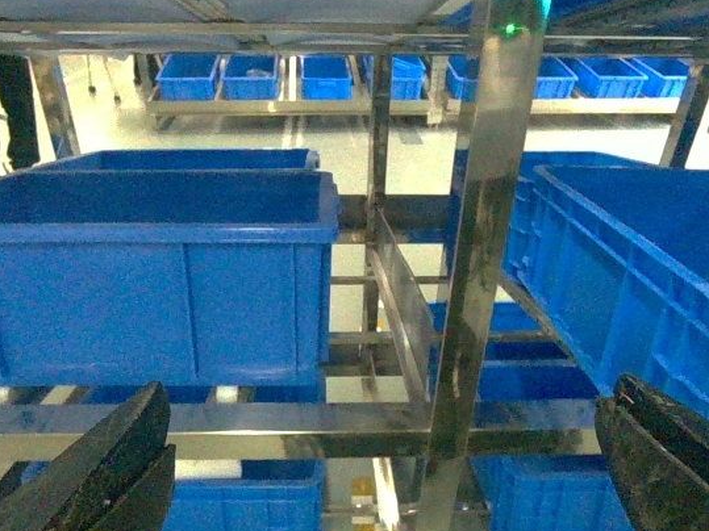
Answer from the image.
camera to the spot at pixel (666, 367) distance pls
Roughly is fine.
417 mm
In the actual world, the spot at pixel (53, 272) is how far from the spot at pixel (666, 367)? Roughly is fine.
527 mm
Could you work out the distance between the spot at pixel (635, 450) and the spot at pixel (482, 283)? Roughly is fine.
319 mm
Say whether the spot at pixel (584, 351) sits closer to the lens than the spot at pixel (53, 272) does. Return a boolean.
false
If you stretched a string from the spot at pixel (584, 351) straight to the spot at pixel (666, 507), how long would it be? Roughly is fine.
519 mm
